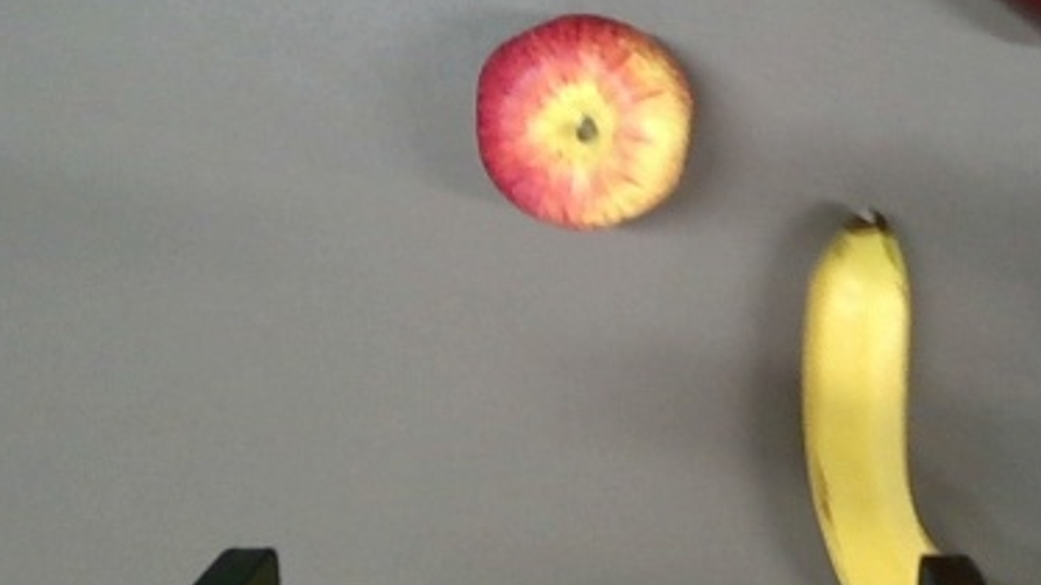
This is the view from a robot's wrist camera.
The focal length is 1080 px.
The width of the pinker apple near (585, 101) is 2.7 inches.
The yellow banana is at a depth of 14.8 inches.
